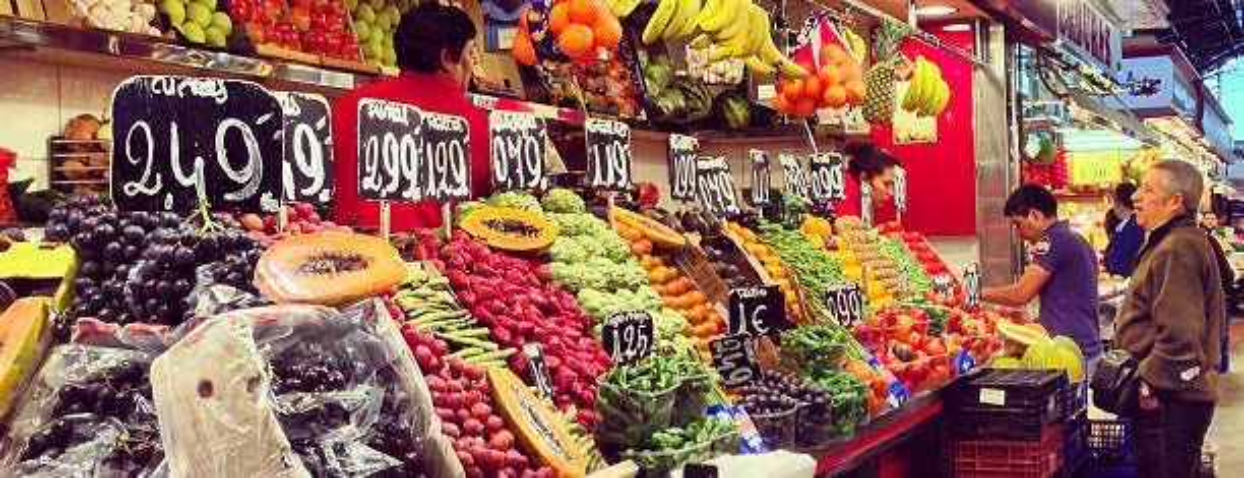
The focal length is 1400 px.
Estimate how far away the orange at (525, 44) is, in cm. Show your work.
Edges: (517, 28), (529, 65)
True size ≈ 14.3 cm
Size in the image = sqrt((529 - 517)^2 + (65 - 28)^2) = 39 px
Depth = focal length * true size / size in the image = 1400 * 14.3 / 39 = 513.3 cm
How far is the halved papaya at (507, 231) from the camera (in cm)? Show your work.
Edges: (458, 226), (558, 231)
True size ≈ 29.0 cm
Size in the image = sqrt((558 - 458)^2 + (231 - 226)^2) = 100 px
Depth = focal length * true size / size in the image = 1400 * 29.0 / 100 = 406.0 cm
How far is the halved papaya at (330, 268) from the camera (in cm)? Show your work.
Edges: (254, 269), (408, 269)
True size ≈ 26.6 cm
Size in the image = 408 - 254 = 154 px
Depth = focal length * true size / size in the image = 1400 * 26.6 / 154 = 241.8 cm
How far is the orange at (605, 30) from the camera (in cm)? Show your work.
Edges: (607, 6), (607, 49)
True size ≈ 14.0 cm
Size in the image = 49 - 6 = 43 px
Depth = focal length * true size / size in the image = 1400 * 14.0 / 43 = 455.8 cm
